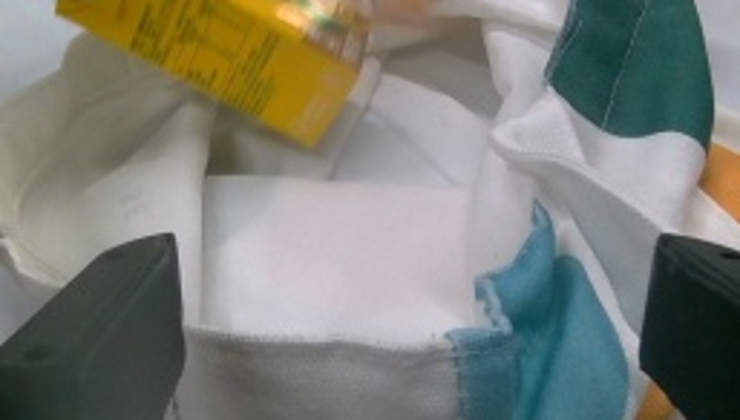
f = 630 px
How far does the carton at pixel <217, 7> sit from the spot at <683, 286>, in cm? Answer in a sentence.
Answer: The distance from the spot at <683, 286> to the carton at pixel <217, 7> is 19.3 cm.
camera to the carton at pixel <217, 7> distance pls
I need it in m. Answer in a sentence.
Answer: The carton at pixel <217, 7> appears at a camera distance of 0.228 m.
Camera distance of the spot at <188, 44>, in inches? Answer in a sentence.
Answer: The estimated depth of the spot at <188, 44> from the camera is 9.3 in.
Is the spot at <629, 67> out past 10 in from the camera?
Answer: Nope.
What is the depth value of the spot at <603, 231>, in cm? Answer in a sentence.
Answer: The spot at <603, 231> appears at a camera distance of 14.5 cm.
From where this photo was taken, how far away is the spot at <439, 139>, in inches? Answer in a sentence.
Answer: Measured from the camera, the spot at <439, 139> is 10.9 in away.
